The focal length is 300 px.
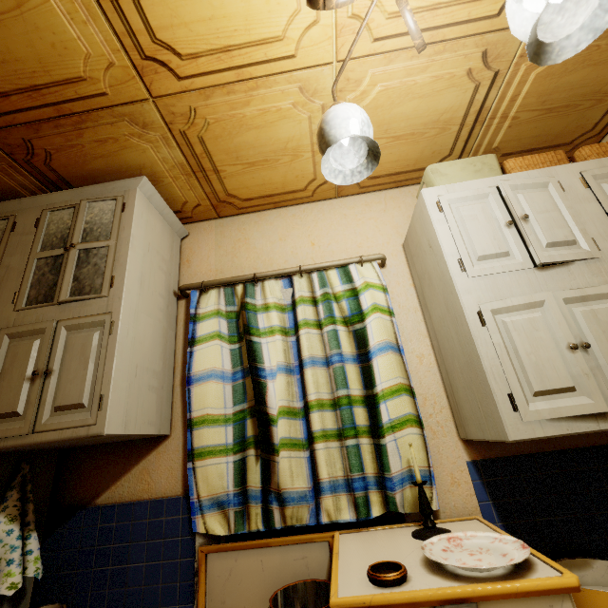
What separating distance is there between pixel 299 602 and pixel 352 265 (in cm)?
155

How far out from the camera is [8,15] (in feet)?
3.52

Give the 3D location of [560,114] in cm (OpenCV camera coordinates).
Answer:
(143, -106, 170)

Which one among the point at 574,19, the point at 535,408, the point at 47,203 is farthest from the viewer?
the point at 47,203

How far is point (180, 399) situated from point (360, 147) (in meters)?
1.53

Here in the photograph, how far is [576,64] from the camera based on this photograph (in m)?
1.46

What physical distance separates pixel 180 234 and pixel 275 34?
126 cm

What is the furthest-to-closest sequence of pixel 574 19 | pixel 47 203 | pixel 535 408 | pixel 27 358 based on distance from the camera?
pixel 47 203
pixel 27 358
pixel 535 408
pixel 574 19

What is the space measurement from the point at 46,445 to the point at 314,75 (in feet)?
6.38

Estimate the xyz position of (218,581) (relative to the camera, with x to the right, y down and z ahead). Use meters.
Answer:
(-0.37, 1.19, 1.30)

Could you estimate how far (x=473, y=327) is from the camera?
46.6 inches

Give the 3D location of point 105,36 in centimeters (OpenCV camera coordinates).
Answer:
(-75, -102, 116)

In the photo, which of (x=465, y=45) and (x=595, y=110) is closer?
(x=465, y=45)

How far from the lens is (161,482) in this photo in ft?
5.02

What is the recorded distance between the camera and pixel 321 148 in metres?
1.06

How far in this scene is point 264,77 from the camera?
1353 millimetres

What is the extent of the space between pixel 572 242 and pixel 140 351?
196cm

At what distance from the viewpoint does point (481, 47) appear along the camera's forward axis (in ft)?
4.42

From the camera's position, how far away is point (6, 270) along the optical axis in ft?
5.00

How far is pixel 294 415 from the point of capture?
1.53 m

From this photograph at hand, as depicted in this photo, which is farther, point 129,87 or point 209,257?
point 209,257

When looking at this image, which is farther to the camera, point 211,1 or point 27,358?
point 27,358

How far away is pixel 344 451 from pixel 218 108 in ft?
5.71
